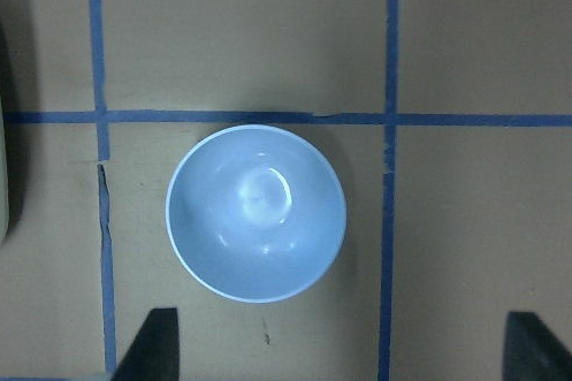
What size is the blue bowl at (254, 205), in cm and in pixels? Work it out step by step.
Real span ≈ 13.7 cm
Edges: (166, 214), (345, 214)
Apparent span = 345 - 166 = 179 px
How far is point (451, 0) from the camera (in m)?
0.435
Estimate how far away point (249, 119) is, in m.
0.453
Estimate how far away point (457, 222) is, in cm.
45.9
